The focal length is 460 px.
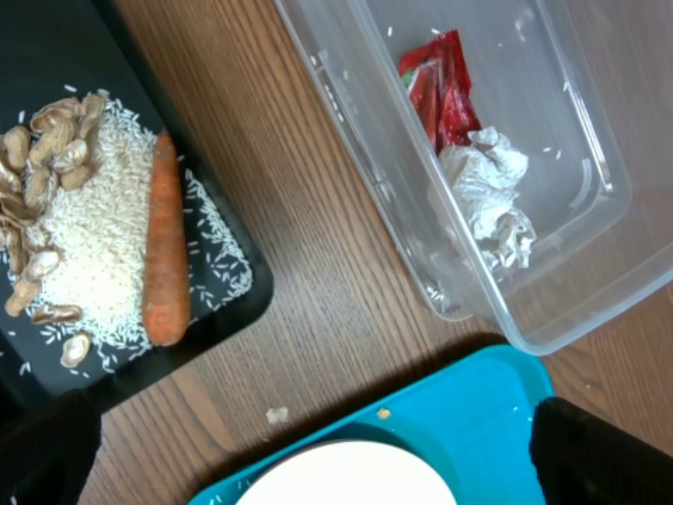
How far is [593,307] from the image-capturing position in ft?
0.844

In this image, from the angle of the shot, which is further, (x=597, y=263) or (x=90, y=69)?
(x=597, y=263)

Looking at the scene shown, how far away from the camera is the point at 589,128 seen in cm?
35.1

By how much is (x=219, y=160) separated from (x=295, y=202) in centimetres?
5.6

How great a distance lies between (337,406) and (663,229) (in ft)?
0.810

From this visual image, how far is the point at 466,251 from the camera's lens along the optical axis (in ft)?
0.764

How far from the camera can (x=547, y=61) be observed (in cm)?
33.8

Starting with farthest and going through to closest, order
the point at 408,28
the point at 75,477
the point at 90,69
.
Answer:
the point at 408,28 → the point at 90,69 → the point at 75,477

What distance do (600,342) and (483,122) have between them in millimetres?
214

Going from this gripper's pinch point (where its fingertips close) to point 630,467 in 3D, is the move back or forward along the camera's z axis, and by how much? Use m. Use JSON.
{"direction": "back", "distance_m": 0.026}

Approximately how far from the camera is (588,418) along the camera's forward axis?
82 millimetres

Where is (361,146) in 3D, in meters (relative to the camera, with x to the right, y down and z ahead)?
(0.016, -0.072, 0.311)

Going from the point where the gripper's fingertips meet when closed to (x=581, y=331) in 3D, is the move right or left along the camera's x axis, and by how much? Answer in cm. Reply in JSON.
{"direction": "right", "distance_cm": 13.7}

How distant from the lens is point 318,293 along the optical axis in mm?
318

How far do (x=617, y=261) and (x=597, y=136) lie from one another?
0.109 m

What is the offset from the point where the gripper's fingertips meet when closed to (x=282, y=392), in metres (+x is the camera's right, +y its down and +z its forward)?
(-0.034, 0.064, 0.224)

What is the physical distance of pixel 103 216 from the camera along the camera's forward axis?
26.5 cm

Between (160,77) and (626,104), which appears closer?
(160,77)

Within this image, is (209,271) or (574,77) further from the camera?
(574,77)

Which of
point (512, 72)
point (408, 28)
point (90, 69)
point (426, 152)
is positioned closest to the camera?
point (426, 152)

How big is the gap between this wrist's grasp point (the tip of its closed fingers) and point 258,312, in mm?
209

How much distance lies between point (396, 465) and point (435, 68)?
0.274m

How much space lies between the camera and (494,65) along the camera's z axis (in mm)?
326

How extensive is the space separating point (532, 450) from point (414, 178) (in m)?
0.224

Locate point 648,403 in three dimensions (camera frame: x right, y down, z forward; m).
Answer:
(0.276, 0.134, 0.410)

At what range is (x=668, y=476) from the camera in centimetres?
6.4

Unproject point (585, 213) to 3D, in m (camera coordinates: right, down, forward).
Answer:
(0.194, -0.030, 0.362)
